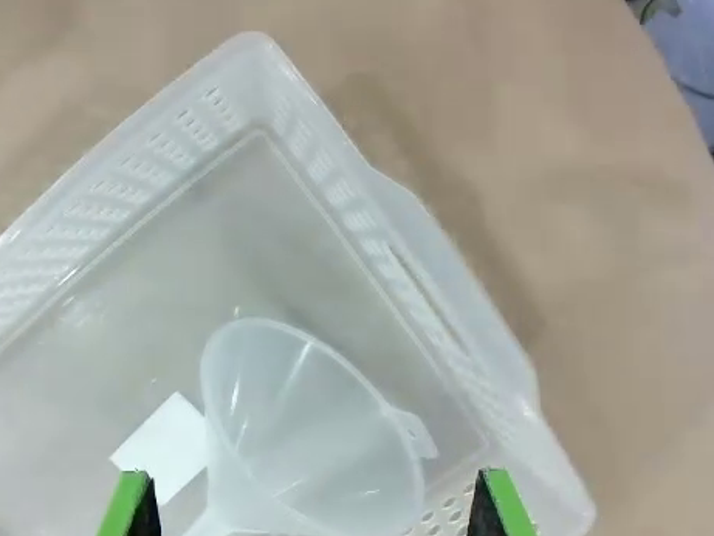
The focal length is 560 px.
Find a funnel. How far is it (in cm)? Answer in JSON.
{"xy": [310, 443], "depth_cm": 26.3}
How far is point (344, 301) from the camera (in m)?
0.250
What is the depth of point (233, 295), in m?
0.249
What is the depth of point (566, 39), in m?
0.225
